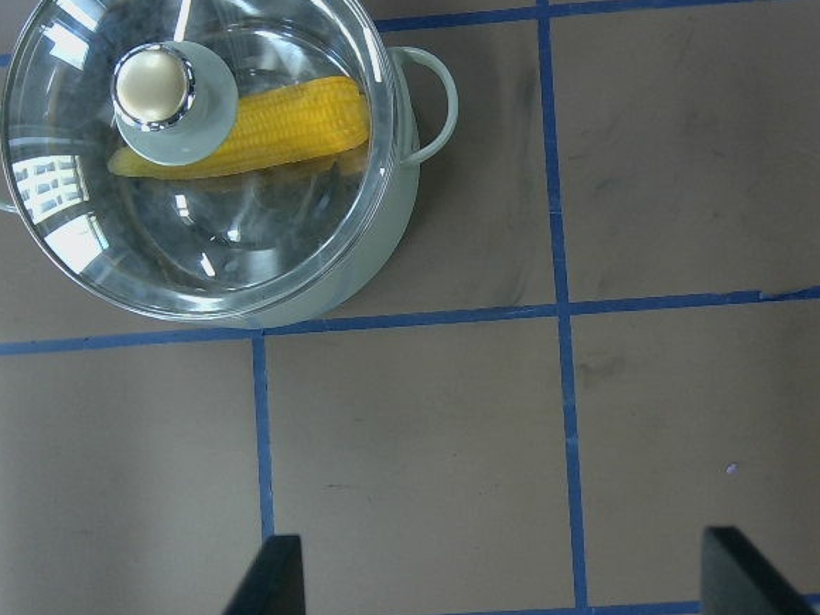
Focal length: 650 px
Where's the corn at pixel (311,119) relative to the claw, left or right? left
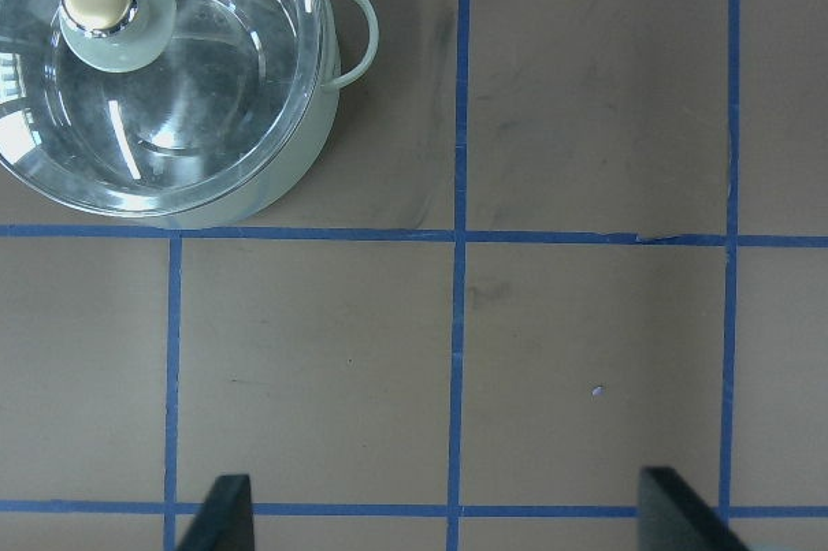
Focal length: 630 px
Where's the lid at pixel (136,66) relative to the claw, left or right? left
